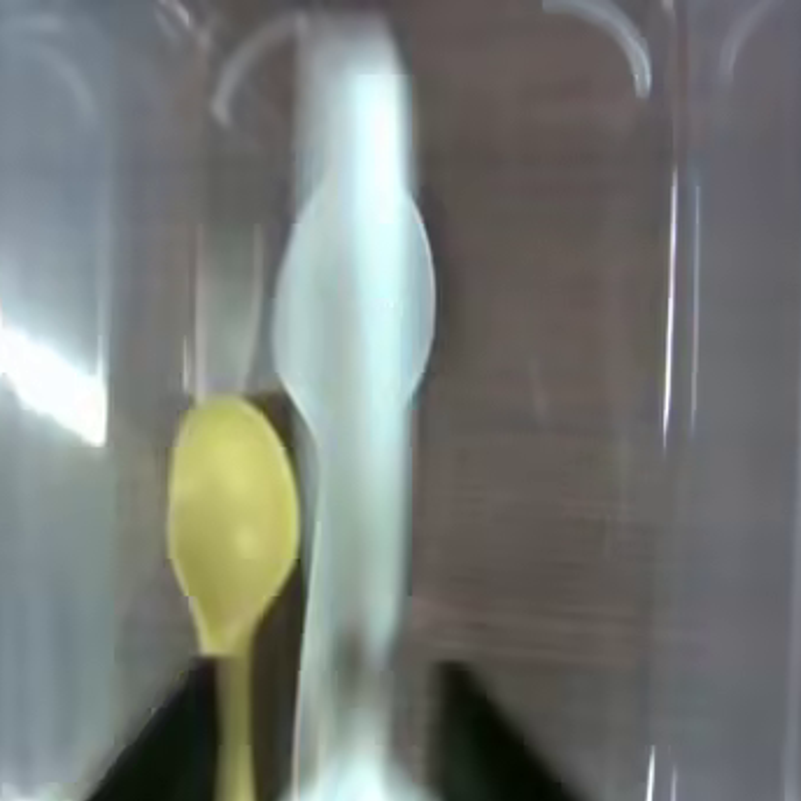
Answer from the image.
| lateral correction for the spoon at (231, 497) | left |
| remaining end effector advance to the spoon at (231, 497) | 7.5 cm |
